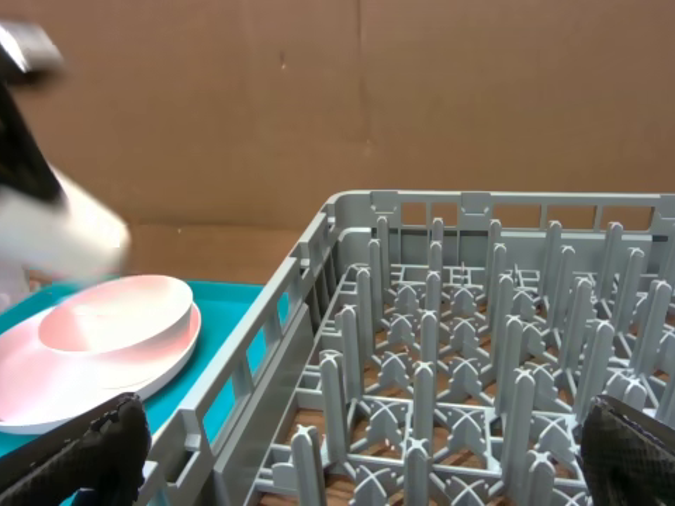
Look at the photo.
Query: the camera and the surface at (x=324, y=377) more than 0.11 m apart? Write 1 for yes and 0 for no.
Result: 1
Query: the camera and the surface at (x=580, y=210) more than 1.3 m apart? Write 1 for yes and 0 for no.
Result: 0
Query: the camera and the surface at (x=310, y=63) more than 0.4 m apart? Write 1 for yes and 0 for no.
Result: 1
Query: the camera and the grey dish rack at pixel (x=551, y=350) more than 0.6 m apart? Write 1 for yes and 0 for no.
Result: 0
